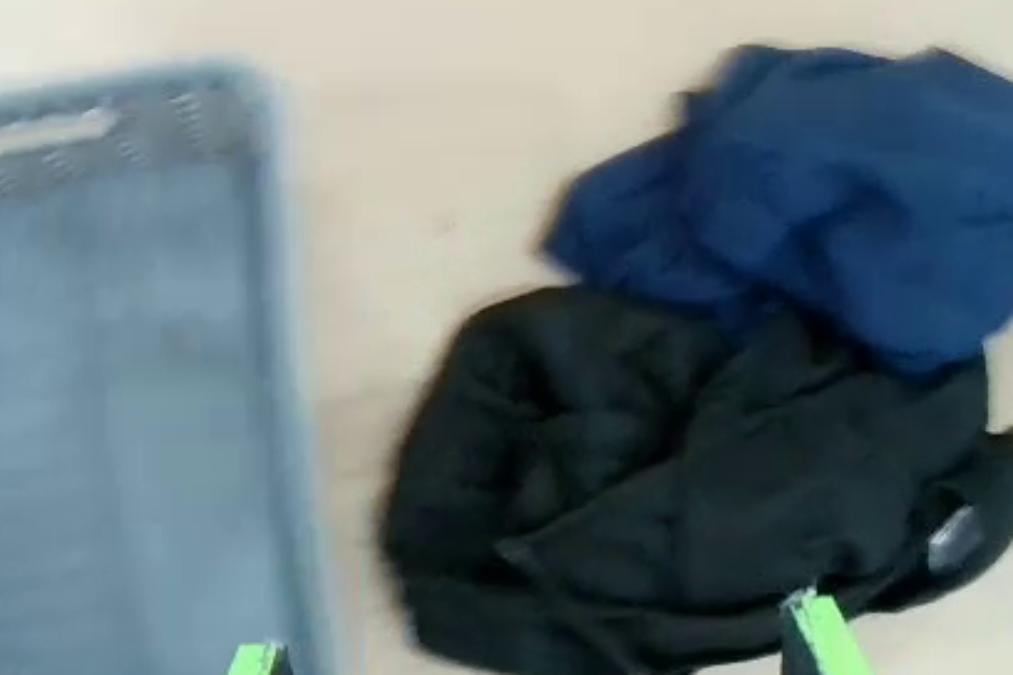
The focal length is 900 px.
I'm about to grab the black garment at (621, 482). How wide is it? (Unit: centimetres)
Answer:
15.4 cm
